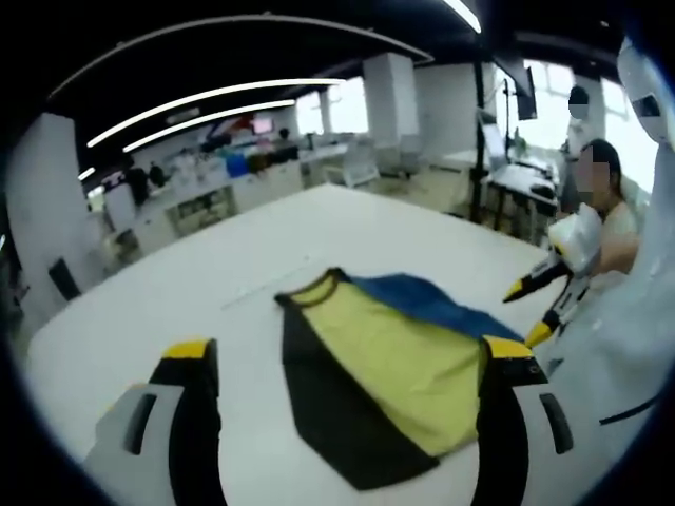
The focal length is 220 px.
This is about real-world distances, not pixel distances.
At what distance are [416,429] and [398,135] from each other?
4.312m

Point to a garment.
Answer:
(390,369)

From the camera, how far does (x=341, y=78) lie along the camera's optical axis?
5009 millimetres

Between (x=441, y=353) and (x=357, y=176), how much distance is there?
2.204 m

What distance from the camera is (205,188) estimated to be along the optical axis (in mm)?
1904

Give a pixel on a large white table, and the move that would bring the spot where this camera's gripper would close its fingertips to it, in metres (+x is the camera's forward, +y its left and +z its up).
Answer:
(210, 285), offset (0.394, 0.364, -0.050)

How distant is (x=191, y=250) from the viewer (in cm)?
71.1

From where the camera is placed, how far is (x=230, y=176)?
2.104 metres

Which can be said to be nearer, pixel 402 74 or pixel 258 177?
pixel 258 177

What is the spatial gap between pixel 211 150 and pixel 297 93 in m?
3.458

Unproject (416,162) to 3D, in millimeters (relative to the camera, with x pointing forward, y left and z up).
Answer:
(3120, -1051, 1287)

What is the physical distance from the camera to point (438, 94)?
12.384ft

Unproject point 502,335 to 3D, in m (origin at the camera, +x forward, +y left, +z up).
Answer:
(0.280, -0.254, -0.143)

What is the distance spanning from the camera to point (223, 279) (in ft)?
1.761

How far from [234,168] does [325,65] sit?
4.126 metres

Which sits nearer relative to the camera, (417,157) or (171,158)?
(417,157)

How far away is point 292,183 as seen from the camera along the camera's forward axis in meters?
2.394

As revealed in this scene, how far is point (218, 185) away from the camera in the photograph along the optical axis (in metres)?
1.936

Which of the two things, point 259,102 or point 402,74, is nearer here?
point 402,74
